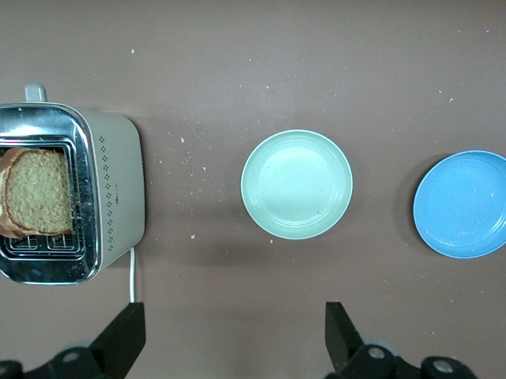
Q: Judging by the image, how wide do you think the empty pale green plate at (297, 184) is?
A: Around 20.0 cm across.
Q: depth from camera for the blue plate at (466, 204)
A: About 55.8 cm.
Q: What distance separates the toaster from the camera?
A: I'd say 45.5 cm.
